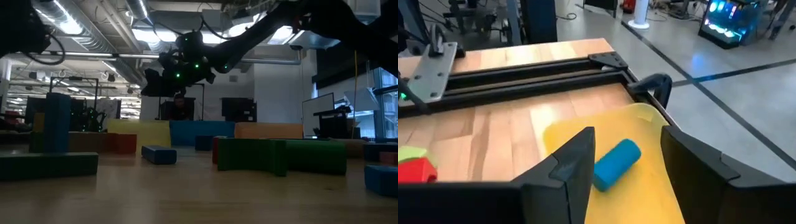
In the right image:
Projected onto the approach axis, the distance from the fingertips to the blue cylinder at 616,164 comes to 102 millimetres.
